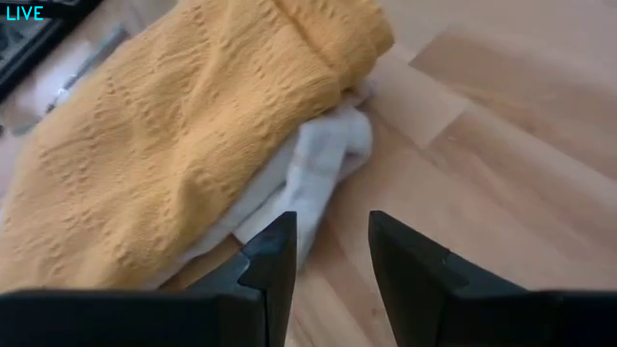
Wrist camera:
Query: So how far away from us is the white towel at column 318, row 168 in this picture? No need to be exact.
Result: 16 cm.
